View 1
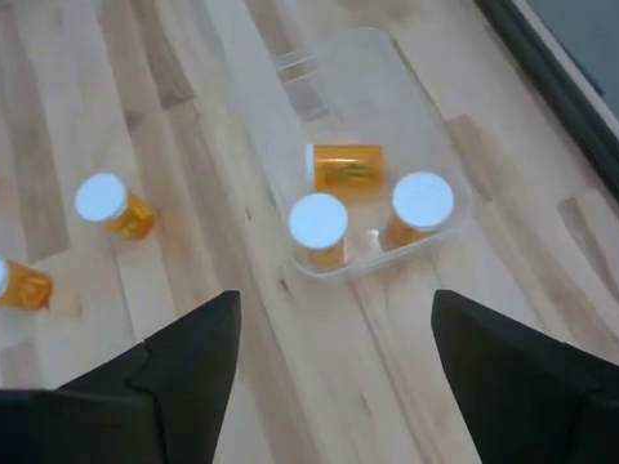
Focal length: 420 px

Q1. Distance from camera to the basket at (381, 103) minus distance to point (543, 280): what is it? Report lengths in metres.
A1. Around 0.07 m deeper.

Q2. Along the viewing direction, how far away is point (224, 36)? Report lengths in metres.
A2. The depth is 0.48 m.

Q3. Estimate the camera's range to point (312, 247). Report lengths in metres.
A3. The depth is 0.31 m.

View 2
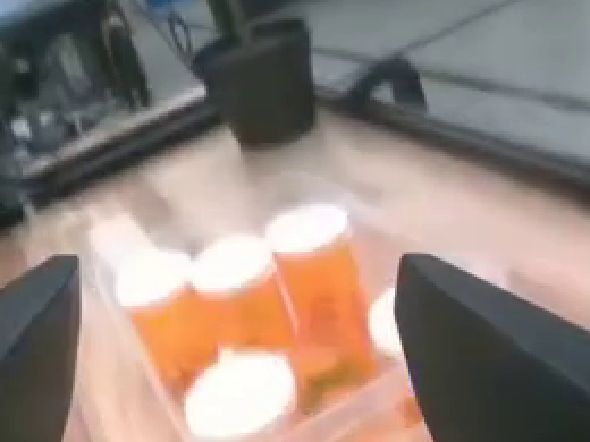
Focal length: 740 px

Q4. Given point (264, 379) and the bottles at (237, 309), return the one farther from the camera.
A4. That would be the bottles at (237, 309).

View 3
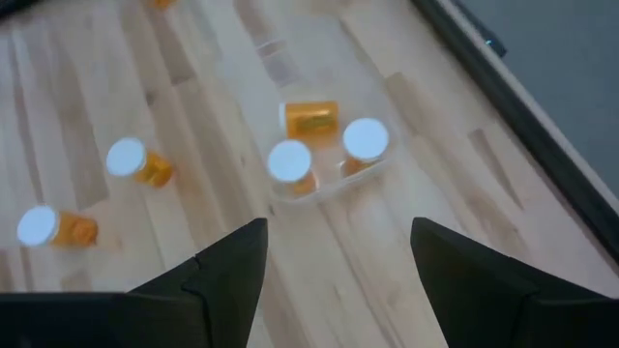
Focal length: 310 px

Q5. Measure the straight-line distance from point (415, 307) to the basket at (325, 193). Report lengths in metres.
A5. About 0.16 m.

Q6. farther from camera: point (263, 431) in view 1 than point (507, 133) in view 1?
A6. no

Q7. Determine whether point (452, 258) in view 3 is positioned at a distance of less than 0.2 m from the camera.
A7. yes

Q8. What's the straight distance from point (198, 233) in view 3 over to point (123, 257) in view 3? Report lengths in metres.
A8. About 0.10 m, straight-line.

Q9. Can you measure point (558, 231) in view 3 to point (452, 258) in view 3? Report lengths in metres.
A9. My estimate is 0.34 m.

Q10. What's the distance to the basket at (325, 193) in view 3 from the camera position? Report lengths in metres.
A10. I'd say 0.38 m.

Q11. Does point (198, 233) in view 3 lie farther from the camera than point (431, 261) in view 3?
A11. yes

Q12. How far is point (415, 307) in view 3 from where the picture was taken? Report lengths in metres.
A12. Depth: 0.33 m.

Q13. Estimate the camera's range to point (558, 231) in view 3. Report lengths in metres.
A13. It's roughly 0.33 m from the lens.

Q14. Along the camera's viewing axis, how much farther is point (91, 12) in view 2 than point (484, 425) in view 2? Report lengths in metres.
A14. It's 1.15 m deeper.

